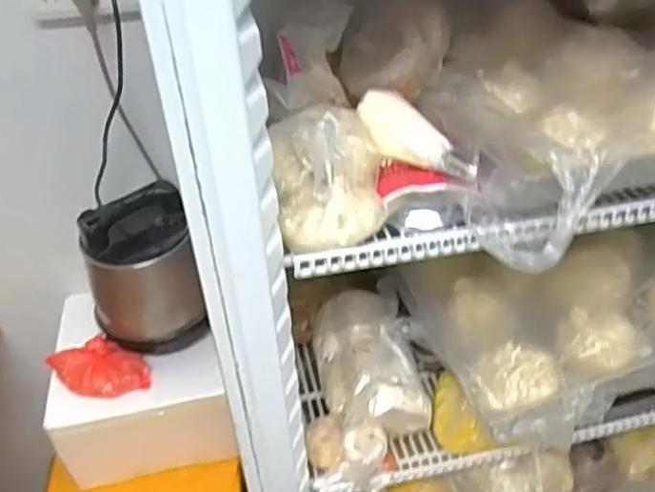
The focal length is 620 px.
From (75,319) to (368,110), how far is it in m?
0.710

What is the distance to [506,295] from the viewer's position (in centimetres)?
73.2

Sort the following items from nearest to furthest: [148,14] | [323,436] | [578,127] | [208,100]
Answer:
[148,14], [208,100], [578,127], [323,436]

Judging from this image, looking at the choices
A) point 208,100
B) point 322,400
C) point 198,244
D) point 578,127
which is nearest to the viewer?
point 208,100

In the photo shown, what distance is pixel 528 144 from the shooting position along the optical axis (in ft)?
1.672

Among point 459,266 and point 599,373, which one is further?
point 459,266

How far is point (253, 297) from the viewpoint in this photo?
43.6 cm

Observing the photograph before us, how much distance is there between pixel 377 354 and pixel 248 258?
34.3 centimetres

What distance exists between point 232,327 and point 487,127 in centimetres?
27.1

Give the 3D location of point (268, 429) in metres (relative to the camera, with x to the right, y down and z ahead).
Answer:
(-0.050, 0.156, 0.524)

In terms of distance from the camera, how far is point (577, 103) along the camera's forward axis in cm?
52.9

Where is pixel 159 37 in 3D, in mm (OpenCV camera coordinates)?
(-85, -105, 311)

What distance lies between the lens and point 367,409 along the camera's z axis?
2.276 ft

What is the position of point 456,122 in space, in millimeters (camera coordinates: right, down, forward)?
(113, -108, 538)

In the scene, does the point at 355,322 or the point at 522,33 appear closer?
the point at 522,33

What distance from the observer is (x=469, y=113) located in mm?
530

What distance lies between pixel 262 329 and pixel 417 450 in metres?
0.362

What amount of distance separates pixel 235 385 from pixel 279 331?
0.202 ft

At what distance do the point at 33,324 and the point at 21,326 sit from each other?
26mm

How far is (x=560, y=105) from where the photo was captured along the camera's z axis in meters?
0.531

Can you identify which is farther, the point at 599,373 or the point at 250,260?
the point at 599,373

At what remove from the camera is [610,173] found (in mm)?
447

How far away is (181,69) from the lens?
0.324m
